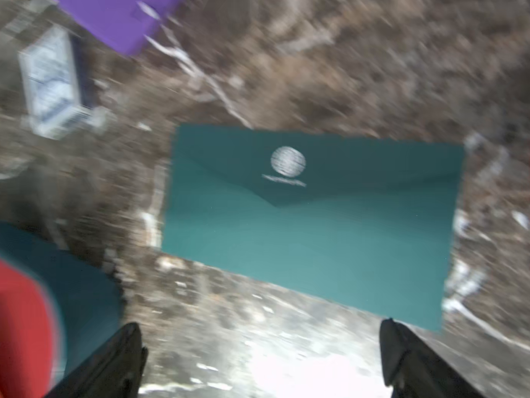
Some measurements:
From the image, estimate how long the dark green envelope located at (349, 237) really is. I need it in centimetres. Answer in a sentence. My estimate is 21.8 cm.
